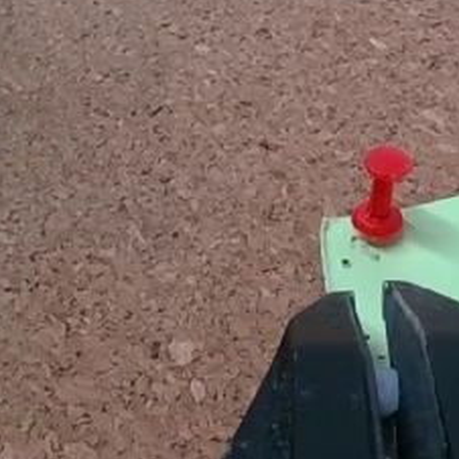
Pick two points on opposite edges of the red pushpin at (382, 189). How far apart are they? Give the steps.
Physical size ≈ 1.5 cm
Opposite edges: (373, 242), (390, 144)
Size in the image = √((390 − 373)² + (242 − 144)²) = 99 px
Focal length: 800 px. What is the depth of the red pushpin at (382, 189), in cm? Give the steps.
Distance = focal length × physical size ÷ size in the image = 800 × 1.5 ÷ 99 = 12.1 cm
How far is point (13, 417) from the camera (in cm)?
10.7
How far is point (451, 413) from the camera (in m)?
0.07
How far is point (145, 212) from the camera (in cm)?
13.1
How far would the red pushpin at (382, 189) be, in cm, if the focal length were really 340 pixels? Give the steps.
Distance = focal length × physical size ÷ size in the image = 340 × 1.5 ÷ 99 = 5.2 cm
